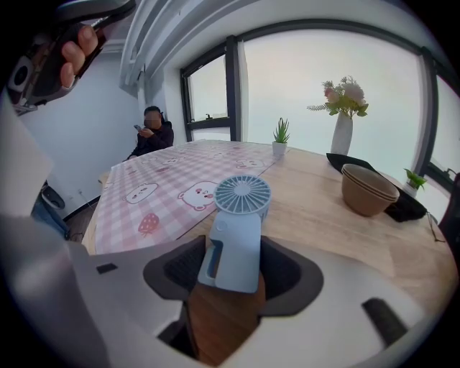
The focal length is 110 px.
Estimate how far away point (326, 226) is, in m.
0.116
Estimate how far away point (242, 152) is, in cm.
44.1
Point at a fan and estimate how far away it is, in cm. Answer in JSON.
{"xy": [240, 215], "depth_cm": 10.0}
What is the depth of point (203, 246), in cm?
8.9
